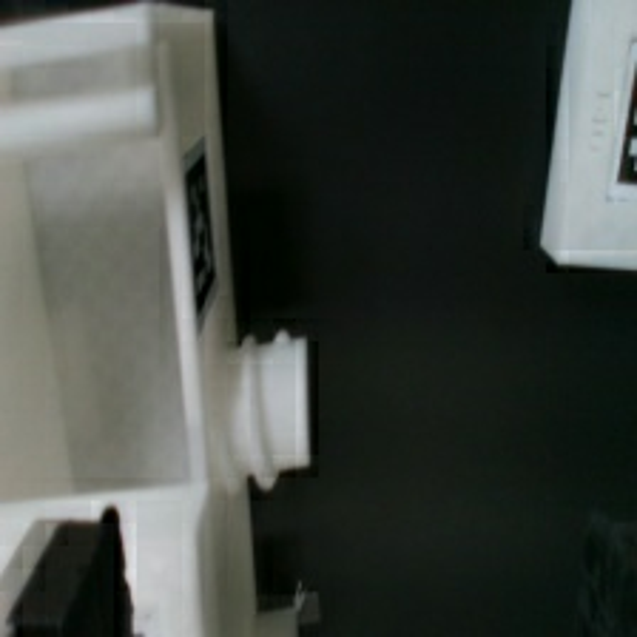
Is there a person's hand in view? No, none visible.
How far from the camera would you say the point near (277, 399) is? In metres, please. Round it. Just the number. 0.12
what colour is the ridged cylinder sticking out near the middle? White
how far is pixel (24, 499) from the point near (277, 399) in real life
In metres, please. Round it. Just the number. 0.09
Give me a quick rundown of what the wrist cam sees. A large white open container or housing fills the left side, with a ridged cylindrical piece sticking out of its side and a black-and-white marker on it. Part of another white object with a similar marker shows at the upper right. The background is very dark, and a black part is visible at the bottom left.
